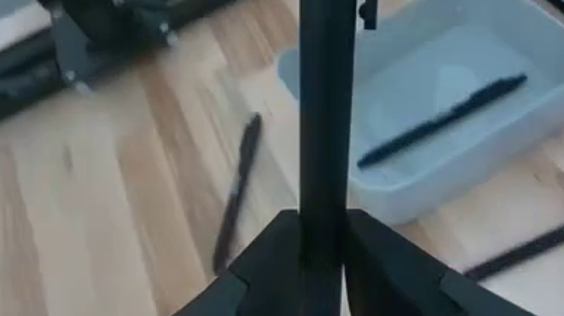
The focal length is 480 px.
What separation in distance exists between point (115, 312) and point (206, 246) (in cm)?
8.5

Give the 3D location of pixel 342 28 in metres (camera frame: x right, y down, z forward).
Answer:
(0.010, -0.023, 0.083)

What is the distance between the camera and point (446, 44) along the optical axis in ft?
1.335

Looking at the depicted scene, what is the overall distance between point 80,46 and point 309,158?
0.463 metres

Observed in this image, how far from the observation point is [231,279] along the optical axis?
0.236ft

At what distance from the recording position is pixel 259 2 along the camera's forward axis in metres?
0.494

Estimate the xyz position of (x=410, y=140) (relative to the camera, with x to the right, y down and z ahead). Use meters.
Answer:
(0.099, -0.014, 0.371)

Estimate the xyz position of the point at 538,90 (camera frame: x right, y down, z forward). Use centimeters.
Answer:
(19.6, -5.2, 36.6)

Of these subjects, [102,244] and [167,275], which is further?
[102,244]

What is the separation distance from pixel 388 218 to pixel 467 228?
0.057m

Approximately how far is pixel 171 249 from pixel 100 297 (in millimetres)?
66

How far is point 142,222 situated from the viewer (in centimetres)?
39.9

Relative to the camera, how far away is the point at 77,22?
46.2 cm

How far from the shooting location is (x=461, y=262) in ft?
1.059

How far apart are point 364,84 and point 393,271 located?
0.347 metres

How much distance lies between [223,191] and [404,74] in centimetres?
18.1

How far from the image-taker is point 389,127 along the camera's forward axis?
0.386 metres

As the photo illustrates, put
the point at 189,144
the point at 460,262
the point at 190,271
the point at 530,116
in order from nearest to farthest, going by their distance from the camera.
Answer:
the point at 530,116 < the point at 460,262 < the point at 190,271 < the point at 189,144

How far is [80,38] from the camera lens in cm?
49.3

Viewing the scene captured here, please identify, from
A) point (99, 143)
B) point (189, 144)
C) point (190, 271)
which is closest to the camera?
point (190, 271)

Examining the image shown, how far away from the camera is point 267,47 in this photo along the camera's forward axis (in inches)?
18.09

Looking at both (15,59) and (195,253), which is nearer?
(195,253)
